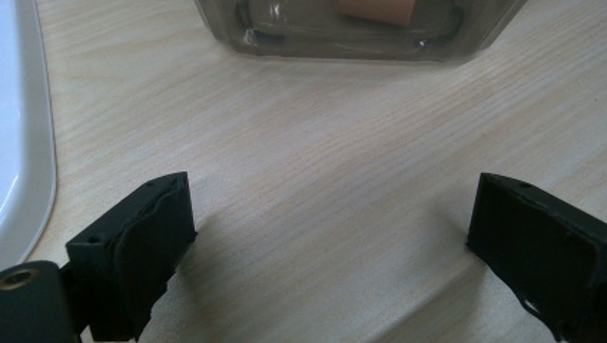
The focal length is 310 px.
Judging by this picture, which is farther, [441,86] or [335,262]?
[441,86]

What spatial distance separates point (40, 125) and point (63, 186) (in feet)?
0.093

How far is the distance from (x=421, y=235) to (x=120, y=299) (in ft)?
0.281

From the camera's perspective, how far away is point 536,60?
0.442 ft

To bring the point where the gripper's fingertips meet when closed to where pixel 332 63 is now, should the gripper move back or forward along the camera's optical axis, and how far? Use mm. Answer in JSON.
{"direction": "forward", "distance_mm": 22}

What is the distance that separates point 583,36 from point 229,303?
18.7cm

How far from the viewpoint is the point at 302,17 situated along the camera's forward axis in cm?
14.4

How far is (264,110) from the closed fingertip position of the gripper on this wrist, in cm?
4.2

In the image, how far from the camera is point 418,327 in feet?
0.298

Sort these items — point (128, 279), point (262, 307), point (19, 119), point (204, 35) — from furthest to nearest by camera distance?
point (204, 35) → point (19, 119) → point (262, 307) → point (128, 279)

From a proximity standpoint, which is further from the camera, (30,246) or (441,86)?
(441,86)

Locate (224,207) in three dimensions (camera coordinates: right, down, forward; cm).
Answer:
(-2.7, 1.2, 10.7)

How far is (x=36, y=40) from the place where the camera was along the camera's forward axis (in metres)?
0.139

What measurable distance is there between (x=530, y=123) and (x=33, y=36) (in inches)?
8.51

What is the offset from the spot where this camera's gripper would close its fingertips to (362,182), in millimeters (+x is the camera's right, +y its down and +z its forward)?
(11, -4, -3)

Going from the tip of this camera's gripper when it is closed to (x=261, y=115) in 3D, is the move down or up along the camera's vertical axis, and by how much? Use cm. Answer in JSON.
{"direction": "up", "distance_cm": 3.0}

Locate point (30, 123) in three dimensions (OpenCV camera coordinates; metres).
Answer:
(-0.103, -0.018, 0.116)

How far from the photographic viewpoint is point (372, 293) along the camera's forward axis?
9.5 centimetres

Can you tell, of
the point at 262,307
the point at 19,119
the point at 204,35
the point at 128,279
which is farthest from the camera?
the point at 204,35

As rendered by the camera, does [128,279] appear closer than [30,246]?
Yes

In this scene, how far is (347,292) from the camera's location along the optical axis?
95 millimetres

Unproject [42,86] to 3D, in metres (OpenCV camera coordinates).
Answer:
(-0.109, -0.036, 0.128)

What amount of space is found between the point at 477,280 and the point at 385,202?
0.120 ft

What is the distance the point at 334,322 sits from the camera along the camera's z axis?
92mm

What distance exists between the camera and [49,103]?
126 mm

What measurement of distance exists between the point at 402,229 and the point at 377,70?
69mm

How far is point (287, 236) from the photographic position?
10.3cm
